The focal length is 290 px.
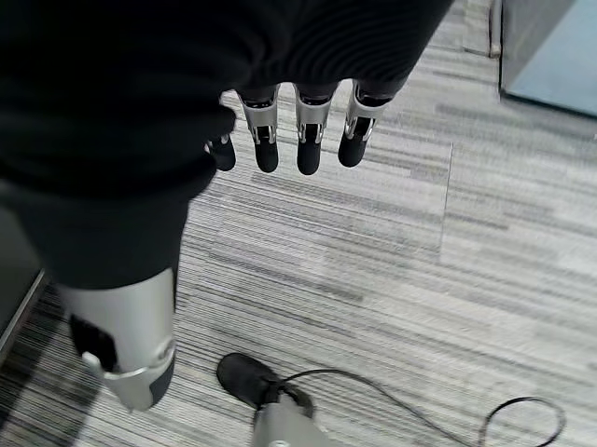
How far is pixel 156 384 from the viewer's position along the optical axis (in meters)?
0.09

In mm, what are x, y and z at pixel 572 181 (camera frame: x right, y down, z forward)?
(645, -126, 652)

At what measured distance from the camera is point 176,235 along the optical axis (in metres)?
0.07

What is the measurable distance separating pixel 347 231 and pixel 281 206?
154 mm

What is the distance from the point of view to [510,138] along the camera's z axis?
69.9 centimetres

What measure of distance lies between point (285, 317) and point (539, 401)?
0.46 meters

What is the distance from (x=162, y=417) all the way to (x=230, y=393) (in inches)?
4.88

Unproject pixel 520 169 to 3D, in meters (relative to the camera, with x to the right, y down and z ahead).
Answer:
(0.539, -0.154, 0.669)

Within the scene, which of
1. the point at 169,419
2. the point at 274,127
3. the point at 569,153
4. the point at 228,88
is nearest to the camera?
the point at 228,88

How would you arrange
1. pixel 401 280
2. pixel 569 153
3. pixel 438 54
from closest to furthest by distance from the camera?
pixel 401 280 < pixel 569 153 < pixel 438 54

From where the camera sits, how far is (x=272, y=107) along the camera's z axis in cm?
14.9

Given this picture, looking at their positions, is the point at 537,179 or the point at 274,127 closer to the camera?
the point at 274,127

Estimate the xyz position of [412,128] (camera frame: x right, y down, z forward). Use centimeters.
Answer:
(31.2, -26.3, 71.3)

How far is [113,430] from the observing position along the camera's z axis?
0.51m

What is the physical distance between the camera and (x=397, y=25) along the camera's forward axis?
0.07 m

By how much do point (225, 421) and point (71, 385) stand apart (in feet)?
0.96

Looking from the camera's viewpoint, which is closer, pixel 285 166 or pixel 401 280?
pixel 401 280

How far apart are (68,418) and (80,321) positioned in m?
0.63

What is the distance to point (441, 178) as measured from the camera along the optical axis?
66.7 centimetres

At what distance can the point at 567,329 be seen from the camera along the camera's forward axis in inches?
21.32

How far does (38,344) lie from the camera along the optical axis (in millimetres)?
563

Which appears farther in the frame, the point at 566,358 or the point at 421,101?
the point at 421,101

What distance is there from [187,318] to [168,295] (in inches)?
21.15
